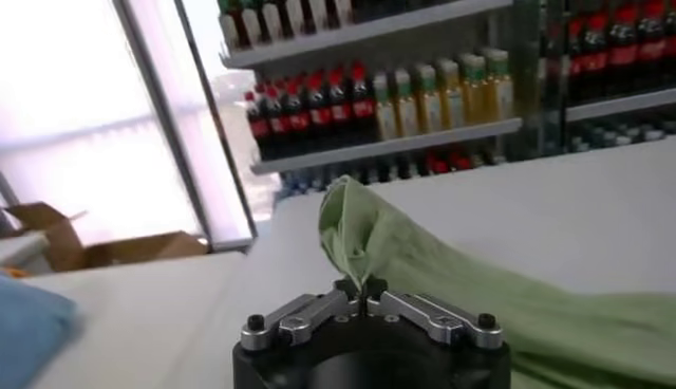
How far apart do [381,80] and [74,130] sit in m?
1.883

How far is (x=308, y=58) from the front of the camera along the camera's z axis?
4.551ft

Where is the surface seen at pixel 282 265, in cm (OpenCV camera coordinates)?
(-7.6, 8.9, 47.4)

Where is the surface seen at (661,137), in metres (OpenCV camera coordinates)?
(1.021, -0.196, 1.091)

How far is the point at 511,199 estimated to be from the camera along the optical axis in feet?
1.637

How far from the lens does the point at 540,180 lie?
0.531 metres

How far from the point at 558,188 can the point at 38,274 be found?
104.1cm

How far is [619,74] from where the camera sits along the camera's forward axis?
3.351 ft

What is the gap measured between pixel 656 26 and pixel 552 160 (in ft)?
2.531

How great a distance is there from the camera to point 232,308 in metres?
0.414

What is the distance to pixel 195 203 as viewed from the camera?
6.702ft

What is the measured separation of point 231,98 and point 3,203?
1812 millimetres

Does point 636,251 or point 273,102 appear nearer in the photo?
point 636,251

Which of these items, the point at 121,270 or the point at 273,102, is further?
the point at 273,102

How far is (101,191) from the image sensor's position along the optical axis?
7.026ft

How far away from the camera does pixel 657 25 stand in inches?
38.00

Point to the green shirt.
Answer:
(424, 264)

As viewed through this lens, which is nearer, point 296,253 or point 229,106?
point 296,253
